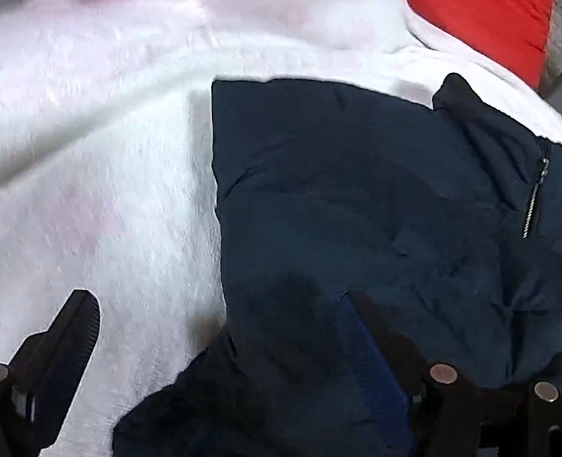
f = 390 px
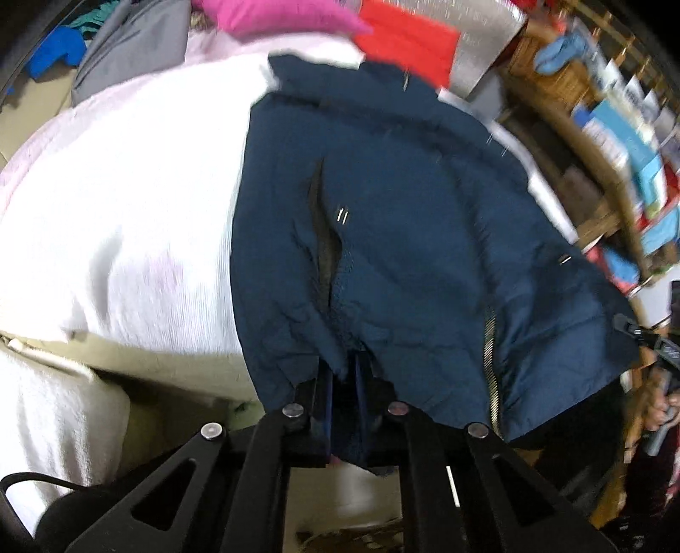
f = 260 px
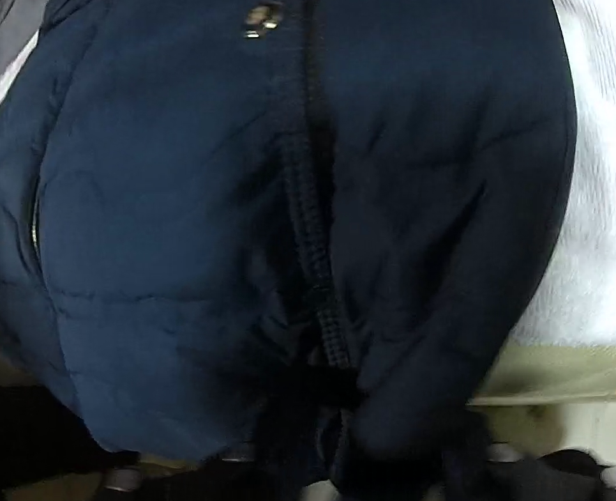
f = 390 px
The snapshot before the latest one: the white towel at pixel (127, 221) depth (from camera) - 15 centimetres
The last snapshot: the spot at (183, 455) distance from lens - 12 centimetres
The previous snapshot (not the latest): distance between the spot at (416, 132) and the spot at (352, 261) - 22 centimetres
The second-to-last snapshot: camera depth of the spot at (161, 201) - 16 centimetres
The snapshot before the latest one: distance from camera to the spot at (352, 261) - 17 centimetres
